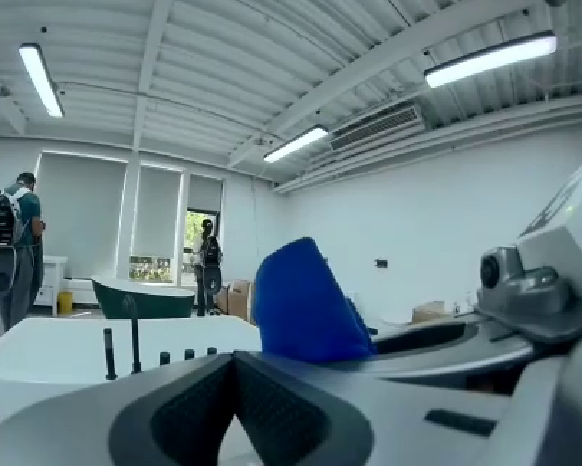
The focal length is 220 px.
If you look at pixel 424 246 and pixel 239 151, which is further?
pixel 239 151

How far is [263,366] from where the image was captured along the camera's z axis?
0.086m

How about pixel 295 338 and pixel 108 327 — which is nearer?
pixel 295 338

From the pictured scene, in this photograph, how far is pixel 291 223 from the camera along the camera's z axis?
483.6cm

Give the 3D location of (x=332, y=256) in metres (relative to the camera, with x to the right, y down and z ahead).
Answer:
(0.755, 0.421, 4.000)

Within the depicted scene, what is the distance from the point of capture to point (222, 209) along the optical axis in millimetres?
4004

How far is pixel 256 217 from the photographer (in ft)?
14.585

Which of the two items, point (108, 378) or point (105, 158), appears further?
point (105, 158)

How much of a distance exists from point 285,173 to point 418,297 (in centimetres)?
335.3

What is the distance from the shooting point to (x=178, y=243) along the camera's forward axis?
138.08 inches

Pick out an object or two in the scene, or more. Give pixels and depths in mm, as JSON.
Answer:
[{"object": "cloth", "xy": [303, 305], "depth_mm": 113}]

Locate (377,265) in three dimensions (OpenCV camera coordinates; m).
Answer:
(1.351, 0.486, 3.416)

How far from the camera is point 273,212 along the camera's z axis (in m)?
4.749

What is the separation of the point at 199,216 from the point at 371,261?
10.130 ft

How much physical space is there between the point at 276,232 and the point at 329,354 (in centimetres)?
464.8

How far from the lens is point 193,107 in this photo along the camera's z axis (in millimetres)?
2239

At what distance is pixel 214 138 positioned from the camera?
327.2cm

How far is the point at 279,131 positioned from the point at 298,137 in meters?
0.308
